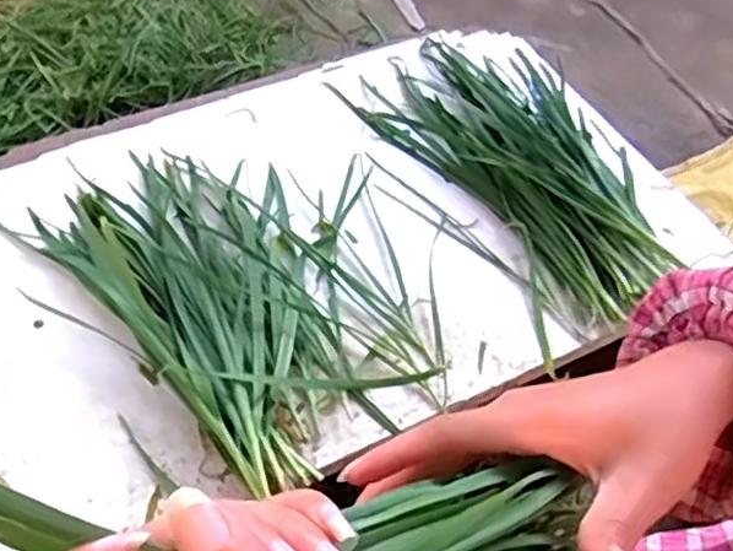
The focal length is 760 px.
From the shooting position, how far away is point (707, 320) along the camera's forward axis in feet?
0.985

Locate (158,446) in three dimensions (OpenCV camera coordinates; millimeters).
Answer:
(-141, 115, 520)

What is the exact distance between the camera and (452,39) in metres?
0.784

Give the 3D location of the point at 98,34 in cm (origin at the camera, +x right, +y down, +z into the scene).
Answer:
(-39.8, -35.7, 111.9)

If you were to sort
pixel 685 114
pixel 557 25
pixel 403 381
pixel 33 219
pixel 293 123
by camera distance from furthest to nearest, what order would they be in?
pixel 557 25, pixel 685 114, pixel 293 123, pixel 33 219, pixel 403 381

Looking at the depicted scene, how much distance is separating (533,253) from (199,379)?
28.3 centimetres

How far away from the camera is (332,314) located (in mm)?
577

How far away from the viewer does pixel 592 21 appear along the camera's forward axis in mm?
1239

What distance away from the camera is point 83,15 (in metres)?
1.165

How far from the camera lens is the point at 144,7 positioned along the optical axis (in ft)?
3.789

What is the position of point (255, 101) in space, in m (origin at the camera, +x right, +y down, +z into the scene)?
(-0.106, -0.166, 0.721)

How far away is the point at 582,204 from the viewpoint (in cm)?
61.0

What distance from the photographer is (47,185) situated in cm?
64.2

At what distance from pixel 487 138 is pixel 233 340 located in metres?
0.295

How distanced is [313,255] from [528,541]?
0.385 m

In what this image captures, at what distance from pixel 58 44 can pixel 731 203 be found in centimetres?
97.7

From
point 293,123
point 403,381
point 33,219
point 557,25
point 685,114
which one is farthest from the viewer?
point 557,25

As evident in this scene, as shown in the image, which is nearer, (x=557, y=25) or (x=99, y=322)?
(x=99, y=322)

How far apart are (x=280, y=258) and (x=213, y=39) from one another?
1.875 ft

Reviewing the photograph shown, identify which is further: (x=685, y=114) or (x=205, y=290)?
(x=685, y=114)

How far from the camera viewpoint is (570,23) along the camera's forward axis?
124.1 cm

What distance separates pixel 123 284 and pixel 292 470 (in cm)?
18.2
